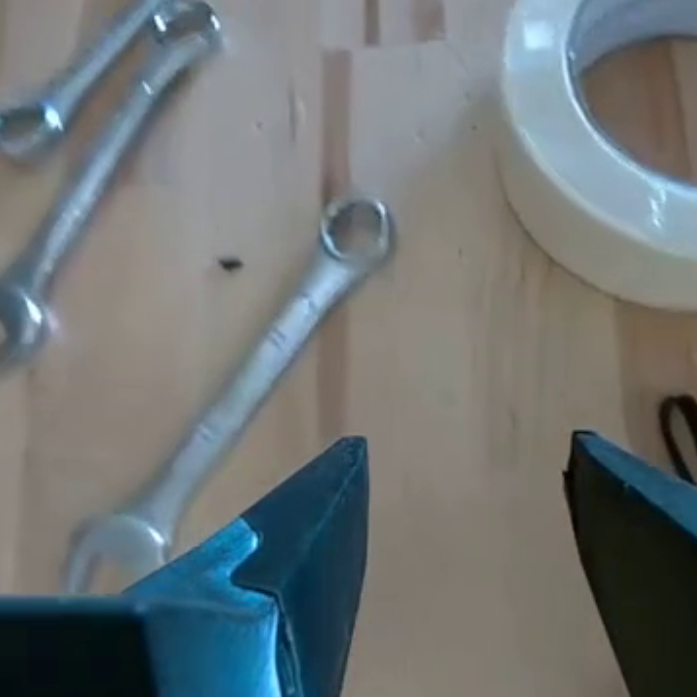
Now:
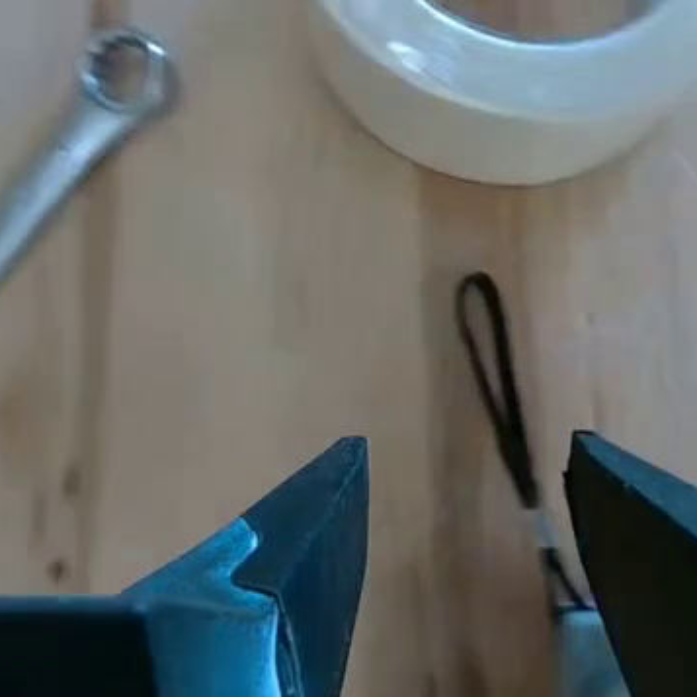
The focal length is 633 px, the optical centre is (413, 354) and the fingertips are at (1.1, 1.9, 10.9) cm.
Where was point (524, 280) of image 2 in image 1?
out of view
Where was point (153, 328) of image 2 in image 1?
[382, 450]
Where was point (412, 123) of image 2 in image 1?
[612, 262]
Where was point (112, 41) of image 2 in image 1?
[345, 206]
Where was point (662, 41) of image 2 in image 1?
out of view
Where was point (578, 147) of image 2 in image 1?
out of view
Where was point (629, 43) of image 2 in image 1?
out of view
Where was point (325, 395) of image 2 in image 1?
[537, 511]
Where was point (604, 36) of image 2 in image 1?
out of view
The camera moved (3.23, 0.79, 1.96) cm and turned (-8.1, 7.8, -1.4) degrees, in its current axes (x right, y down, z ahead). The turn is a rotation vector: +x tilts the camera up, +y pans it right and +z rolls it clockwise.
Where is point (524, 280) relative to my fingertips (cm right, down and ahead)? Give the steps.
Match in image 1: out of view, so can't triangulate
Estimated depth ≈ 16.8 cm
Right of the camera = (x - centre x) · depth / focal length = (524 - 413) · 16.8 / 633 = 2.9 cm
Down from the camera = (y - centre y) · depth / focal length = (280 - 354) · 16.8 / 633 = -2.0 cm
From the fingertips = (right, down, depth) - fingertips = (2.9, -2.0, 16.8) - (1.1, 1.9, 10.9) = (1.8, -3.9, 5.9) cm
Would closing now pinch that exact spot? no
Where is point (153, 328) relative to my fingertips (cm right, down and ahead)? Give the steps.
Match in image 1: (382, 450)
Lens distortion: small
Without the rotation = (382, 450) rotated by (8.1, -7.8, 1.4) degrees = (294, 359)
Parallax in x = 294 - 153 = 141 px
Pixels from centre = 294 - 413 = -119 px
Depth = (focal length · move right - pixels from centre · move ahead) / parallax = (633 · 3.23 - (-119) · 1.96) / 141 = (2044.59 - (-233.24)) / 141 = 2277.83 / 141 = 16.2 cm
Right of the camera = (x - centre x) · depth / focal length = (153 - 413) · 16.2 / 633 = -6.7 cm
Down from the camera = (y - centre y) · depth / focal length = (328 - 354) · 16.2 / 633 = -0.7 cm
From the fingertips = (right, down, depth) - fingertips = (-6.7, -0.7, 16.2) - (1.1, 1.9, 10.9) = (-7.8, -2.6, 5.3) cm
Would closing now pinch that exact spot? no
